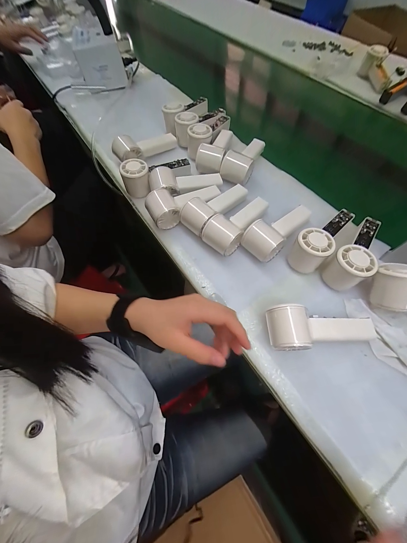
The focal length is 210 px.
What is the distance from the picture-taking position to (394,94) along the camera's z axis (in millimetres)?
614

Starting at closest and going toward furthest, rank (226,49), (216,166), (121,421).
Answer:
(121,421)
(216,166)
(226,49)

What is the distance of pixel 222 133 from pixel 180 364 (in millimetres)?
540

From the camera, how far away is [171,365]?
15.28 inches

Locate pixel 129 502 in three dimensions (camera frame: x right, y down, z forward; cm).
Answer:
(-7.6, 24.0, 22.0)

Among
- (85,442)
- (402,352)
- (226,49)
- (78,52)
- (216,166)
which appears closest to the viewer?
(85,442)

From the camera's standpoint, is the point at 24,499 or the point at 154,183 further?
the point at 154,183

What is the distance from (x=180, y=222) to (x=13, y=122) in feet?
1.611

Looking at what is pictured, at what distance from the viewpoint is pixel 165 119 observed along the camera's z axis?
541 mm

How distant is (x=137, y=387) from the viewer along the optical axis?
0.331 m

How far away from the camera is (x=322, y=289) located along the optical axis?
14.39 inches

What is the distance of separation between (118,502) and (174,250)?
0.337 metres

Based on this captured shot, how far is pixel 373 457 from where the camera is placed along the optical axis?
0.851 ft

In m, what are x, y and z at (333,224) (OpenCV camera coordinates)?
(0.233, -0.085, 0.380)

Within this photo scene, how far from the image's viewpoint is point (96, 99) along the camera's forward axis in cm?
66.4

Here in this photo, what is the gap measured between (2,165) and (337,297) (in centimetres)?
61.1

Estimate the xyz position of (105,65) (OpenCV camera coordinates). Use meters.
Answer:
(-0.286, -0.600, 0.617)

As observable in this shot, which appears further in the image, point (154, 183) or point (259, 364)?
point (154, 183)

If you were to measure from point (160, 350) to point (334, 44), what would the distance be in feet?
3.980

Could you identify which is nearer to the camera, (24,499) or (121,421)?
(24,499)

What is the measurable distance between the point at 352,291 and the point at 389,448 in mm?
207

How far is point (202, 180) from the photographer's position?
17.88 inches

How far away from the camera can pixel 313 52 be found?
82.2 centimetres
